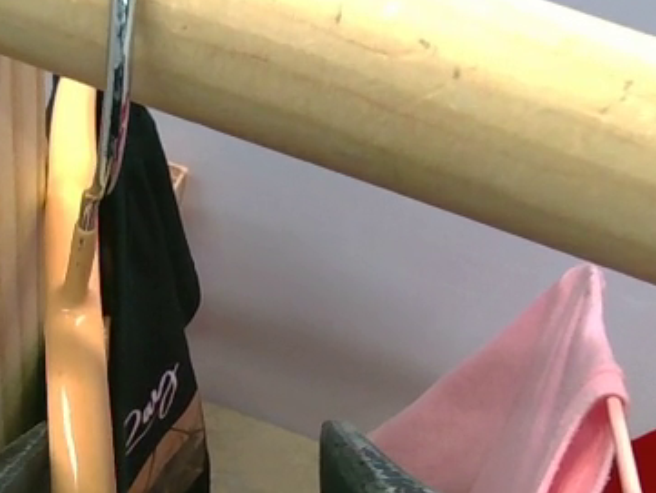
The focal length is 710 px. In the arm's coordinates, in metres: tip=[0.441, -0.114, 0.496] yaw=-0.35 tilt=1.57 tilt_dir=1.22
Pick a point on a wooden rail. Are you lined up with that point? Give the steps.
Wooden rail: at (406, 73)
Where the gripper would land, going straight down: (193, 436)
Offset right in the picture: about 0.010 m
Offset up in the picture: about -0.007 m, after correcting for the viewing angle (in raw pixels, the point is above the landing spot)
Picture right, in the arm's axes = (cos(yaw), sin(yaw)) = (cos(-0.35), sin(-0.35)) = (0.939, -0.343)
Picture up, in the arm's axes = (-sin(yaw), cos(yaw)) = (0.343, 0.939)
Move = offset right * picture right + offset up * picture up = 0.010 * (0.939, -0.343) + (-0.007) * (0.343, 0.939) = (0.007, -0.010) m
New position = tip + move = (0.441, -0.114) + (0.007, -0.010) = (0.448, -0.124) m
Distance to move = sqrt(0.007^2 + (-0.010)^2) = 0.012 m
Lined up (within 0.02 m)? 0.012 < 0.02, so yes
